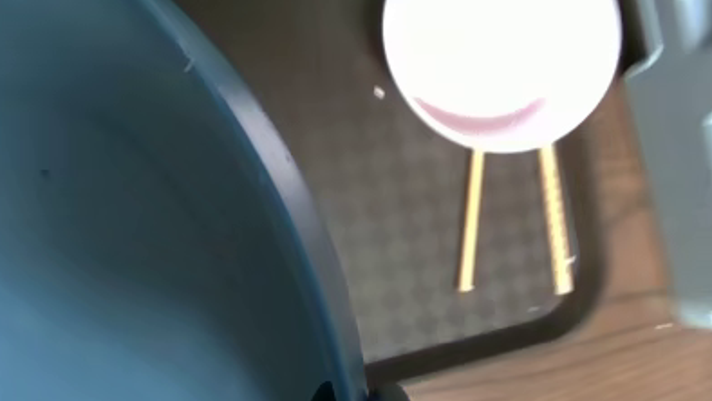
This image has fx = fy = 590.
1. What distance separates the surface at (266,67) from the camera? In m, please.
About 0.320 metres.
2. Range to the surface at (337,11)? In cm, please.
About 33.1 centimetres.
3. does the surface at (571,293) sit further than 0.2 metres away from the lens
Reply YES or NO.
YES.
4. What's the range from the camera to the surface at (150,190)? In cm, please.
About 11.8 centimetres.
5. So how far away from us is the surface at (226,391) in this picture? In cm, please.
About 12.2 centimetres.
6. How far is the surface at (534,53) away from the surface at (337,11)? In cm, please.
About 11.7 centimetres.
